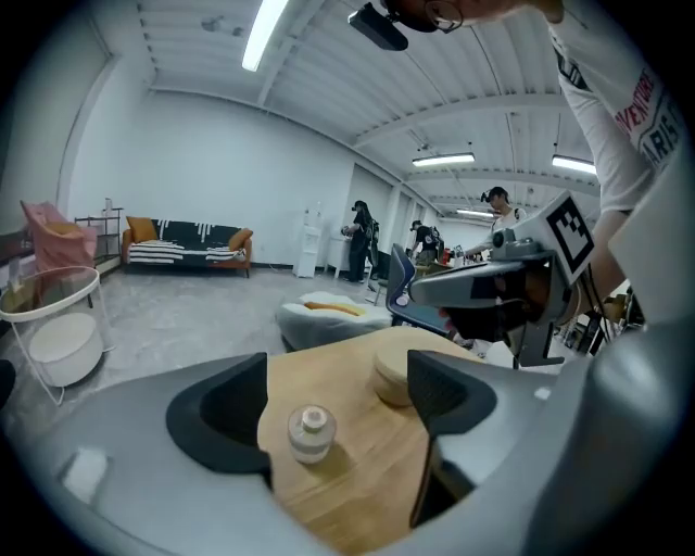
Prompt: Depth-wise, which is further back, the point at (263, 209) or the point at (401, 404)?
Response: point at (263, 209)

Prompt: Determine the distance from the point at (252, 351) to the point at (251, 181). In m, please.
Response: 2.587

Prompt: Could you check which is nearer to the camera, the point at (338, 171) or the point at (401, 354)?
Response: point at (401, 354)

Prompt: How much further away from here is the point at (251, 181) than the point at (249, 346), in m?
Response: 1.315

